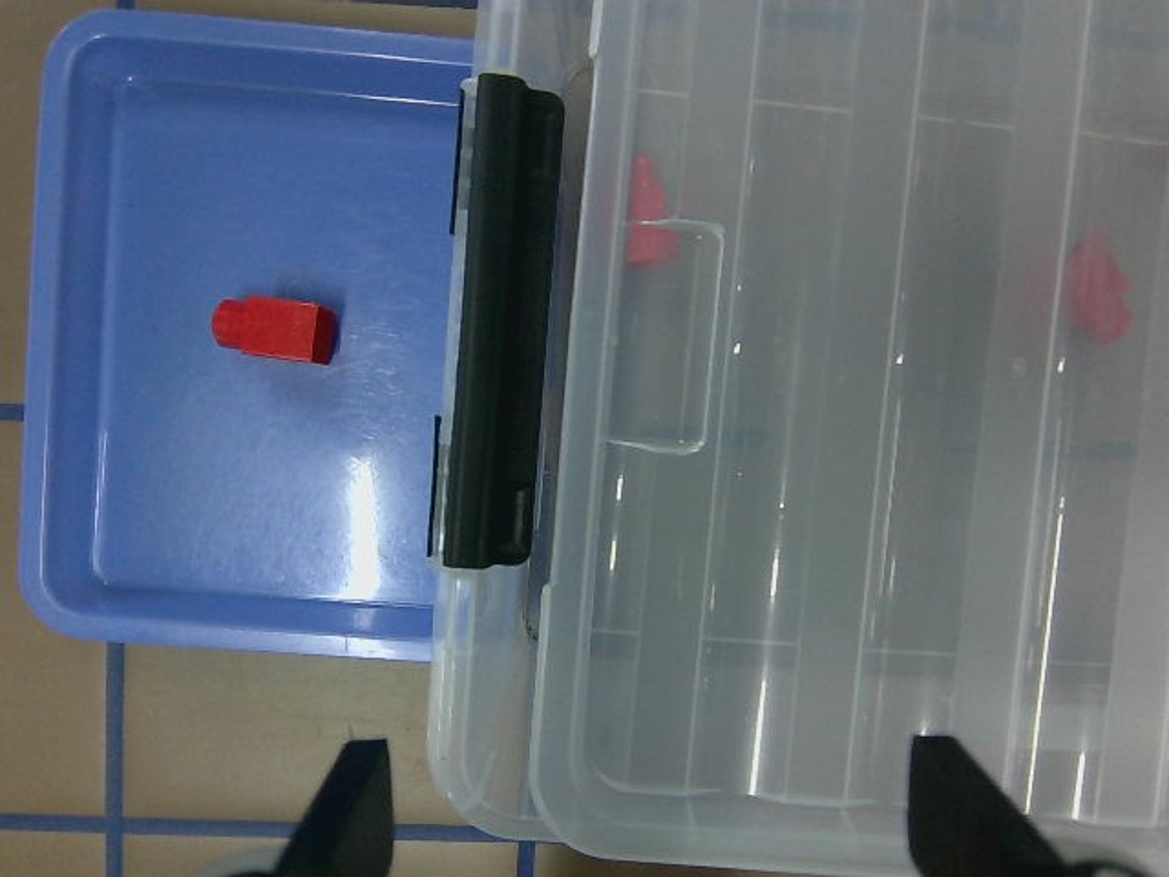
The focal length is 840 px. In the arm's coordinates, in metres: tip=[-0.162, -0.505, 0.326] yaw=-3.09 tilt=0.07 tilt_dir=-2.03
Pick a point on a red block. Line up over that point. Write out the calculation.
Red block: pixel (262, 327)
Going straight down, the gripper lands at: (593, 514)
Gap right in the image ≈ -0.174 m
Gap up in the image ≈ 0.105 m
Image right, in the arm's axes = (cos(yaw), sin(yaw)) = (cos(-3.09), sin(-3.09)) = (-0.999, -0.052)
Image up, in the arm's axes = (-sin(yaw), cos(yaw)) = (0.052, -0.999)
Move = gap right × image right + gap up × image up = -0.174 × (-0.999, -0.052) + 0.105 × (0.052, -0.999) = (0.179, -0.096) m
Goal = tip + move = (-0.162, -0.505) + (0.179, -0.096) = (0.017, -0.601) m
Length of the move = √(0.179² + (-0.096)²) = 0.203 m
Already lined up (within 0.02 m)? 0.203 ≥ 0.02, so no
